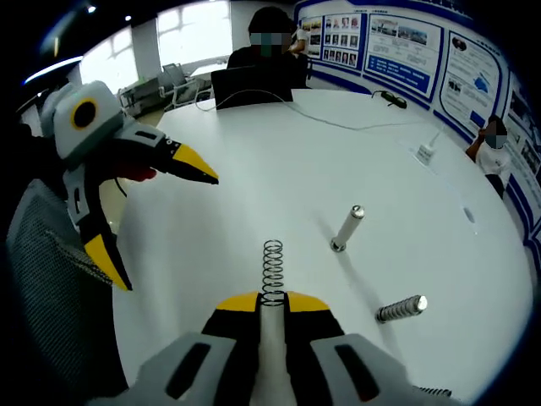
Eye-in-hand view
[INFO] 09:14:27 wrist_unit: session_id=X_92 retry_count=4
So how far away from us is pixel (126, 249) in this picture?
160 millimetres
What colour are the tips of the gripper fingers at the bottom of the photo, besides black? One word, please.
Yellow
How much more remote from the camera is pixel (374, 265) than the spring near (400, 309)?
63 millimetres
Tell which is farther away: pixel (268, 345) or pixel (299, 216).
pixel (299, 216)
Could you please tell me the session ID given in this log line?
X_92
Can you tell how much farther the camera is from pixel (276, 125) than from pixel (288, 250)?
174 millimetres
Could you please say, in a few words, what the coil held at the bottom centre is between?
The gripper's two fingers
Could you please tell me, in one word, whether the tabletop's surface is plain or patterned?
Plain
